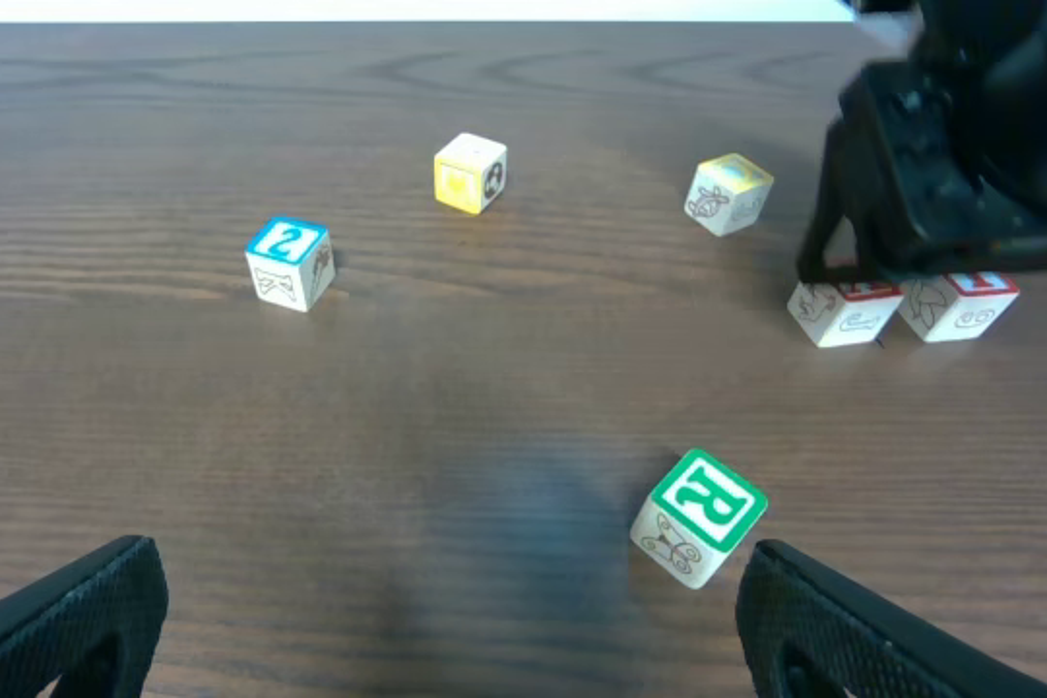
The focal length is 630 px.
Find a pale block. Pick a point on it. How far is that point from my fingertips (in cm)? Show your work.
Where the fingertips would meet: pixel (441, 573), depth: about 9.5 cm
Pale block: pixel (289, 253), depth: about 28.6 cm
Ahead = object depth - fingertip depth = 28.6 - 9.5 = 19.1 cm
Right of the fingertips: about -7.1 cm
Down from the fingertips: about -7.8 cm
Total distance = sqrt(ahead^2 + right^2 + down^2) = sqrt(19.1^2 + (-7.1)^2 + (-7.8)^2) = 21.8 cm
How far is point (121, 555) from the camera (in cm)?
8.5
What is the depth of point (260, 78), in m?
0.47
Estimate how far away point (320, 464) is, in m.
0.25
